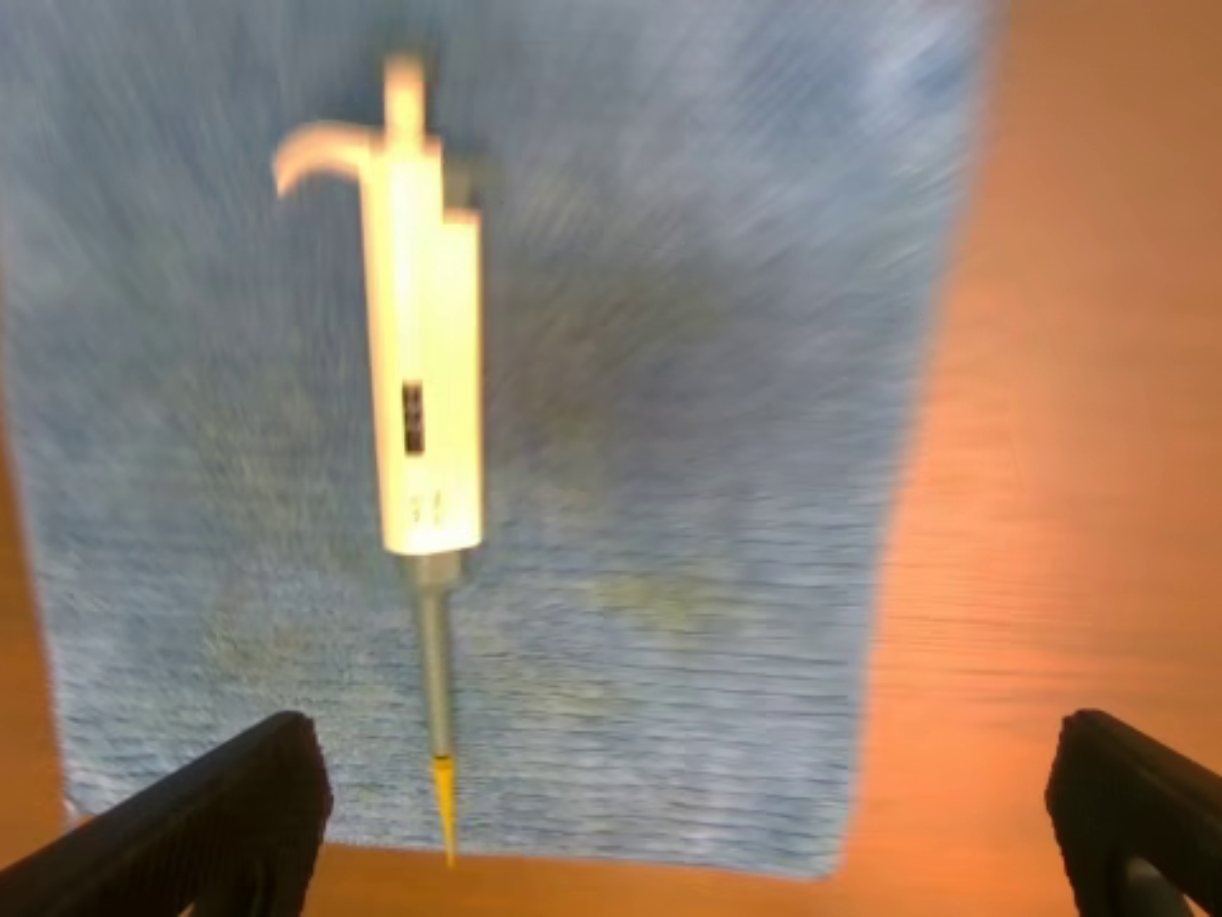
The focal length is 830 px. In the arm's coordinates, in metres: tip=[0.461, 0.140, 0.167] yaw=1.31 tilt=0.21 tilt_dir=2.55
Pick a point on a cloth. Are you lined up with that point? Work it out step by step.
Cloth: at (711, 143)
Where the gripper would land: (666, 430)
Offset right in the picture ≈ 0.014 m
Offset up in the picture ≈ 0.086 m
Picture right, in the arm's axes = (cos(yaw), sin(yaw)) = (cos(1.31), sin(1.31)) = (0.258, 0.966)
Picture up, in the arm's axes = (-sin(yaw), cos(yaw)) = (-0.966, 0.258)
Move = offset right × picture right + offset up × picture up = 0.014 × (0.258, 0.966) + 0.086 × (-0.966, 0.258) = (-0.079, 0.036) m
Goal = tip + move = (0.461, 0.140) + (-0.079, 0.036) = (0.382, 0.176) m
Distance to move = √((-0.079)² + 0.036²) = 0.087 m
Lined up (within 0.02 m)? 0.087 ≥ 0.02, so no
